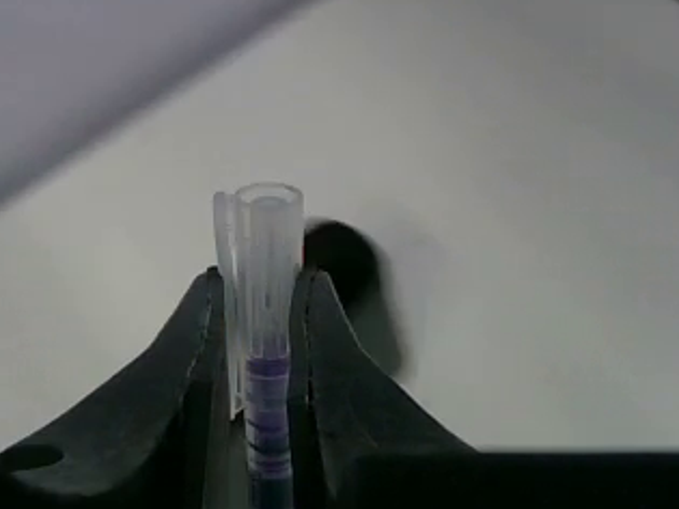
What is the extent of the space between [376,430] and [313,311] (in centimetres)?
4.1

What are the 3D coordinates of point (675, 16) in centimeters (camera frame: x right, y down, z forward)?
(21.8, -15.4, 55.0)

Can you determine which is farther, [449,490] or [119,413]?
[119,413]

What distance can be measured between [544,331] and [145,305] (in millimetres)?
231

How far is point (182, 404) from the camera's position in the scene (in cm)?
9.0

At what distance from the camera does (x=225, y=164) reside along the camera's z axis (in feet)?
1.83

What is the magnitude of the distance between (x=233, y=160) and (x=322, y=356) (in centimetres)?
46.5

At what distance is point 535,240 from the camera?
1.587ft

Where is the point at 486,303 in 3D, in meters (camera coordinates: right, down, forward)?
(0.079, 0.026, 0.470)

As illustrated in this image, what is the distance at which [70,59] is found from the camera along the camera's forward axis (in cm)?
56.2

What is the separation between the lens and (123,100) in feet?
2.00

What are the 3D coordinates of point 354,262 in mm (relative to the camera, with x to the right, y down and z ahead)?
(7, 3, 398)

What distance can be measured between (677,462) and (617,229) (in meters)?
0.46

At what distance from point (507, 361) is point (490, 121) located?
0.527 feet

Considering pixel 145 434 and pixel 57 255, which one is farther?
pixel 57 255

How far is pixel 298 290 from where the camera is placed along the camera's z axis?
0.13 metres

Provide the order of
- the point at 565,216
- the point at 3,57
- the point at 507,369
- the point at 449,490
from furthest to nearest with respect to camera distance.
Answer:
the point at 3,57
the point at 565,216
the point at 507,369
the point at 449,490

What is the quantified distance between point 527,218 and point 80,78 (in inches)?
12.45

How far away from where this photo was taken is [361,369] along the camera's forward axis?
10.1 cm

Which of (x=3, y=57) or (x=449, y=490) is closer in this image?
(x=449, y=490)

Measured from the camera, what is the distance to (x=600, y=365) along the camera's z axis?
1.444ft

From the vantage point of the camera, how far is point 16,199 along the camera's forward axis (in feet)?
1.90

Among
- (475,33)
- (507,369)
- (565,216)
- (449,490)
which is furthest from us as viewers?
(475,33)
